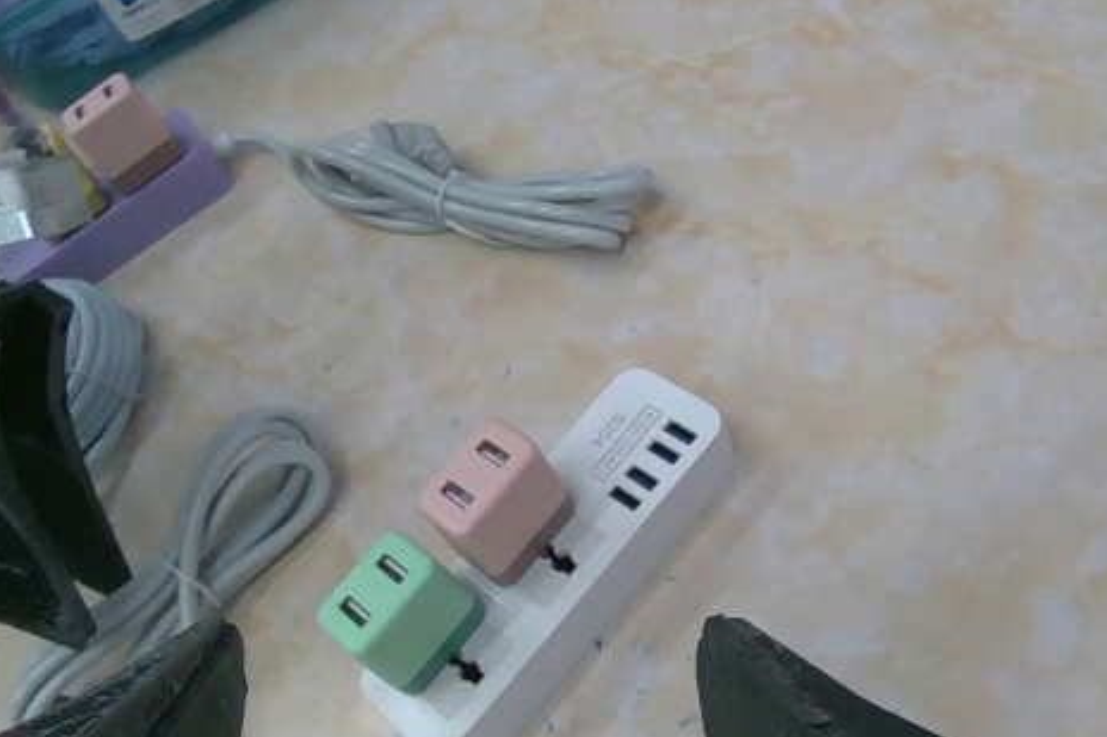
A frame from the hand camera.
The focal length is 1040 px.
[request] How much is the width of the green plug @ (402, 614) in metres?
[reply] It measures about 0.045 m.
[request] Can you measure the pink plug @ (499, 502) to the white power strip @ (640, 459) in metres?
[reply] Approximately 0.067 m.
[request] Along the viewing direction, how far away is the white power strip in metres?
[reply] It's about 0.370 m away.
